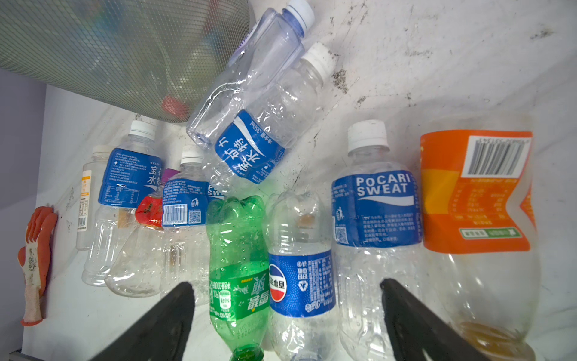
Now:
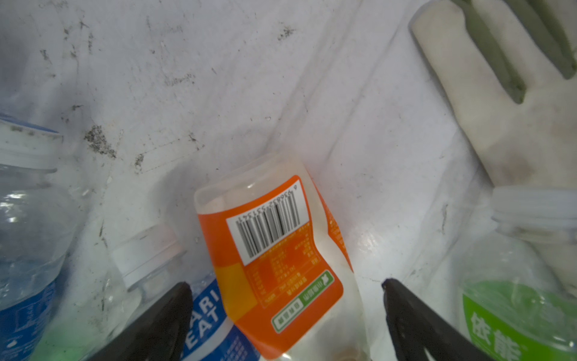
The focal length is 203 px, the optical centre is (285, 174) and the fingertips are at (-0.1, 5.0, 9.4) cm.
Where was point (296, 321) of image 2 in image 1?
[479, 241]
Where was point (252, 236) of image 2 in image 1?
[480, 158]
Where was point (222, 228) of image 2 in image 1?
[461, 141]
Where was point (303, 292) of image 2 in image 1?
[488, 229]
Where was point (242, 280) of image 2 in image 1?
[450, 188]
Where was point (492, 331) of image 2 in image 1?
out of view
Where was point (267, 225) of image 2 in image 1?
[493, 157]
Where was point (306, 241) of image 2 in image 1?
[501, 197]
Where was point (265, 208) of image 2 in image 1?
[501, 142]
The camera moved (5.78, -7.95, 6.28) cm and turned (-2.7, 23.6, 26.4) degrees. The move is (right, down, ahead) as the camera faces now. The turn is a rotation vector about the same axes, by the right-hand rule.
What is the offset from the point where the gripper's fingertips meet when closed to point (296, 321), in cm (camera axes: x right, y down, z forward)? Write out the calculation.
In image 1: (479, 241)
Lens distortion: small
Corrected for the turn = (479, 241) rotated by (2.7, -23.6, -26.4) degrees = (365, 162)
Parallax in y = 162 - 321 = -159 px
Pixels from centre = 162 - 174 = -12 px
Depth = (focal length * move down - pixels from centre * move ahead) / parallax = (203 * (-7.95) - (-12) * 6.28) / (-159) = (-1613.85 - (-75.36)) / (-159) = -1538.49 / (-159) = 9.7 cm
Right of the camera ~ 0.5 cm
Down from the camera ~ 6.6 cm
Offset = (right, down, depth) - fingertips = (0.5, 6.6, 9.7) - (-0.1, 5.0, 9.4) = (0.6, 1.6, 0.3) cm
Between the fingers? maybe
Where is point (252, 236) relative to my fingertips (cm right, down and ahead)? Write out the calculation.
In image 1: (480, 158)
Lens distortion: small
Corrected for the turn = (480, 158) rotated by (2.7, -23.6, -26.4) degrees = (342, 102)
Parallax in y = 102 - 236 = -134 px
Pixels from centre = 102 - 174 = -72 px
Depth = (focal length * move down - pixels from centre * move ahead) / parallax = (203 * (-7.95) - (-72) * 6.28) / (-134) = (-1613.85 - (-452.16)) / (-134) = -1161.69 / (-134) = 8.7 cm
Right of the camera = (x - centre x) * depth / focal length = (252 - 285) * 8.7 / 203 = -1.4 cm
Down from the camera = (y - centre y) * depth / focal length = (236 - 174) * 8.7 / 203 = 2.7 cm
Offset = (right, down, depth) - fingertips = (-1.4, 2.7, 8.7) - (-0.1, 5.0, 9.4) = (-1.3, -2.3, -0.7) cm
Between the fingers? no
